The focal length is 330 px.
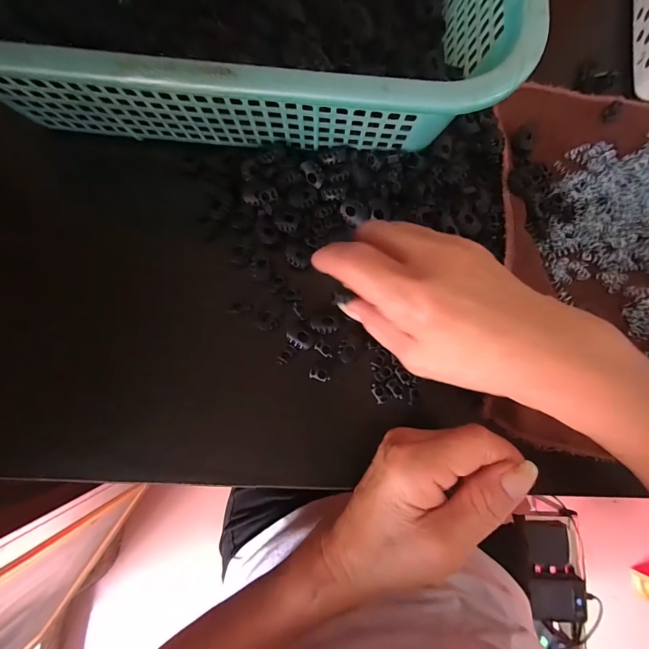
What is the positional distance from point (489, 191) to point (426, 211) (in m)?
0.055

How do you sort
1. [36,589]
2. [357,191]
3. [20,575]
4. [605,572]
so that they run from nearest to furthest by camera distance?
[357,191]
[20,575]
[36,589]
[605,572]

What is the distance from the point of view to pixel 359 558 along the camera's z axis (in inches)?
7.27

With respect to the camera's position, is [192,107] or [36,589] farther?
[36,589]

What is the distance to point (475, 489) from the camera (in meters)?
0.171

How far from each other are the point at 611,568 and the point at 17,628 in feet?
4.672

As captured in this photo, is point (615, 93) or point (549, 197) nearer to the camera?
point (549, 197)

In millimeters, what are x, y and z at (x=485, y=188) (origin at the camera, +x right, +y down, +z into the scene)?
(128, -108, 266)

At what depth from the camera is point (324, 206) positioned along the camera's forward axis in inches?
10.11

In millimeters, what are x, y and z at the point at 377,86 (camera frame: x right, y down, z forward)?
(28, -123, 173)

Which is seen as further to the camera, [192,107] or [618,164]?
[618,164]

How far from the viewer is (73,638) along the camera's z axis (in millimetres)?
866

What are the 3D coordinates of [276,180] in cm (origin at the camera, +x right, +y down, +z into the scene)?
(-3.5, -10.7, 24.8)

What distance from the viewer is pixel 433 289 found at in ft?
0.493

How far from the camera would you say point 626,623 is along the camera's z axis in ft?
3.007

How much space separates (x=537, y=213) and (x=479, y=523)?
227 mm

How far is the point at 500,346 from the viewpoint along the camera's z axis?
0.512ft

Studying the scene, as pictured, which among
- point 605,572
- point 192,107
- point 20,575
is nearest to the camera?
point 192,107

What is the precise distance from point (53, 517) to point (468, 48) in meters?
0.678

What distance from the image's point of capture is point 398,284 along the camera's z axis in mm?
154

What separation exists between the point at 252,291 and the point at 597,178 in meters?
0.288

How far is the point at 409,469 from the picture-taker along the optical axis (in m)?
0.171

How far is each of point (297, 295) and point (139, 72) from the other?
0.502ft
